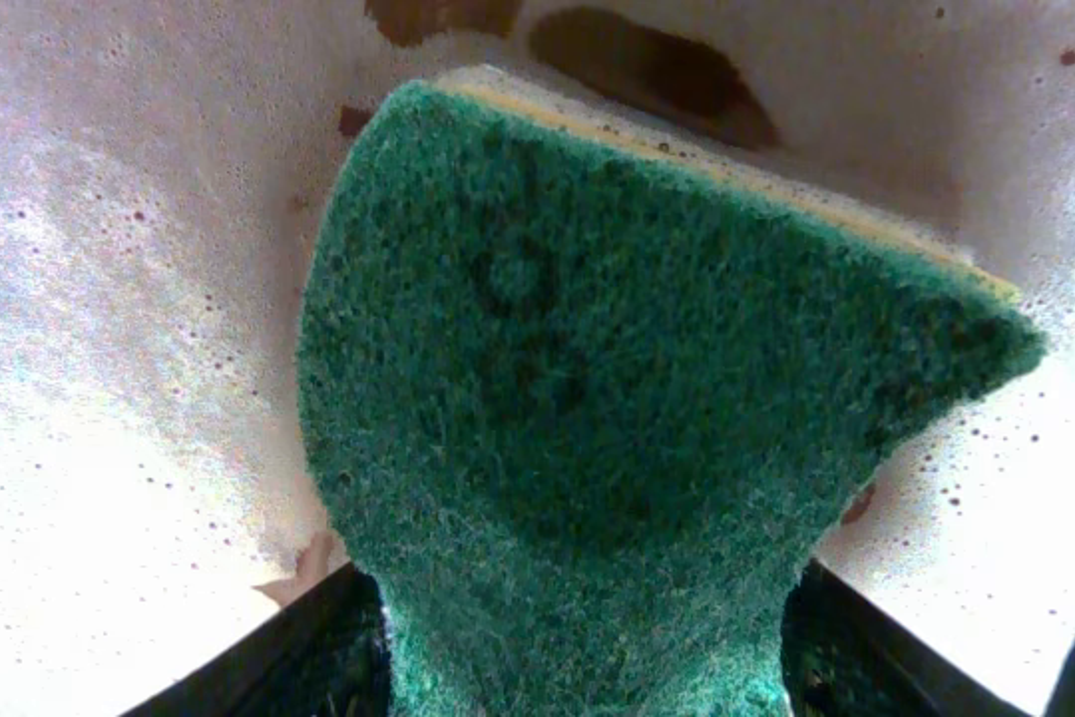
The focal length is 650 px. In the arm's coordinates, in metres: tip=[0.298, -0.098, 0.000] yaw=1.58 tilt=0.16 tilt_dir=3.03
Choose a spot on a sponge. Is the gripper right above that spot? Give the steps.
Sponge: at (602, 341)
Spot straight below the gripper: (579, 588)
Gap right in the picture ~ 0.002 m
Gap up in the picture ~ 0.042 m
Picture right, in the arm's axes = (cos(yaw), sin(yaw)) = (cos(1.58), sin(1.58)) = (-0.009, 1.000)
Picture up, in the arm's axes = (-sin(yaw), cos(yaw)) = (-1.000, -0.009)
Move = gap right * picture right + gap up * picture up = 0.002 * (-0.009, 1.000) + 0.042 * (-1.000, -0.009) = (-0.042, 0.002) m
New position = tip + move = (0.298, -0.098) + (-0.042, 0.002) = (0.256, -0.096) m
Distance to move = sqrt((-0.042)**2 + 0.002**2) = 0.042 m
Lined up (within 0.02 m)? 0.042 >= 0.02, so no
